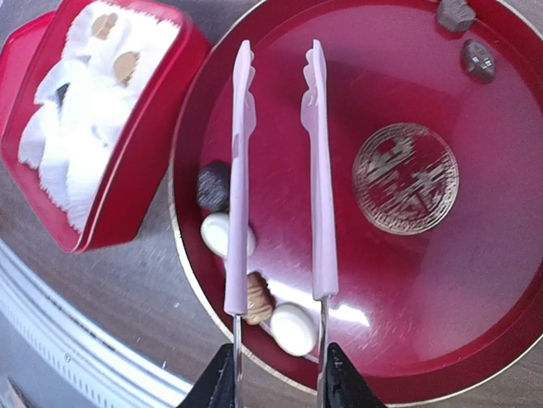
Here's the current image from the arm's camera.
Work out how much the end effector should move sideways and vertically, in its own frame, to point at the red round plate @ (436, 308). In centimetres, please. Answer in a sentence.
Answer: The alignment correction needed for the red round plate @ (436, 308) in gripper coordinates is 10.7 centimetres to the right and 4.5 centimetres down.
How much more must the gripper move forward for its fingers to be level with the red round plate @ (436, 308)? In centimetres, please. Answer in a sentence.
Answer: Along the gripper's pointing direction, the red round plate @ (436, 308) lies ahead of the fingertips by 6.0 centimetres.
